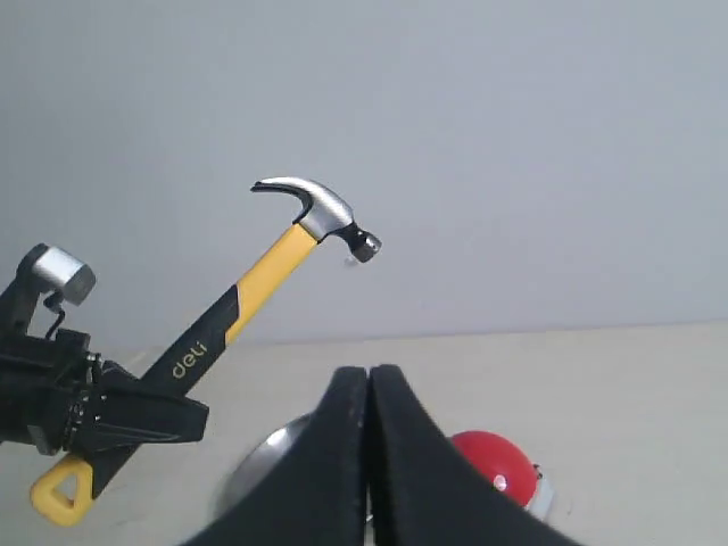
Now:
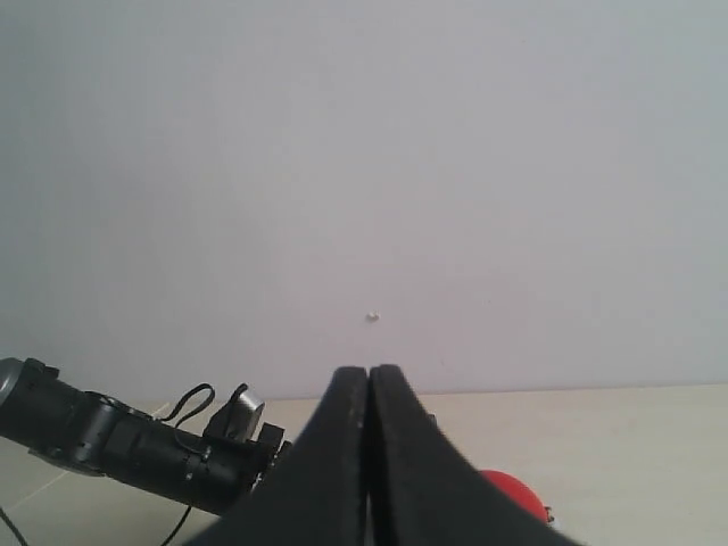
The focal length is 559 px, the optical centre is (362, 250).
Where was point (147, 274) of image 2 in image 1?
[108, 221]
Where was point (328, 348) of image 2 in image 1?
[305, 294]
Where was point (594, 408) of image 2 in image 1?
[576, 351]
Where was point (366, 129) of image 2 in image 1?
[338, 62]
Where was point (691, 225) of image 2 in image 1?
[682, 165]
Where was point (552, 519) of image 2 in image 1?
[540, 476]
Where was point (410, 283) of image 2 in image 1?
[388, 228]
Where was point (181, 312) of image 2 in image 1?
[149, 260]
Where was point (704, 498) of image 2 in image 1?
[689, 447]
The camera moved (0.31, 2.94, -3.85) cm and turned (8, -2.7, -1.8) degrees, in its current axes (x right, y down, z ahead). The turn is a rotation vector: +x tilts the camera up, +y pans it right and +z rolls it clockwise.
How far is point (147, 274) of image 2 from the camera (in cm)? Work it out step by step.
Match in image 1: (108, 221)
Lens distortion: small
Without the rotation = (108, 221) rotated by (-8, 2.7, 1.8) degrees = (139, 292)
Shift in y = 292 - 274 = 18 px
Pixels from centre = 292 - 250 = 42 px
Depth = (focal length · move down - pixels from centre · move ahead) / shift = (559 · 2.94 - 42 · (-3.85)) / 18 = (1643.46 - (-161.7)) / 18 = 1805.16 / 18 = 100.3 cm
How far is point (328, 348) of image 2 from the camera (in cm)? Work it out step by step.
Match in image 1: (305, 294)
Lens distortion: small
Without the rotation = (305, 294) rotated by (-8, 2.7, 1.8) degrees = (328, 372)
Shift in y = 372 - 348 = 24 px
Pixels from centre = 372 - 250 = 122 px
Depth = (focal length · move down - pixels from centre · move ahead) / shift = (559 · 2.94 - 122 · (-3.85)) / 24 = (1643.46 - (-469.7)) / 24 = 2113.16 / 24 = 88.0 cm
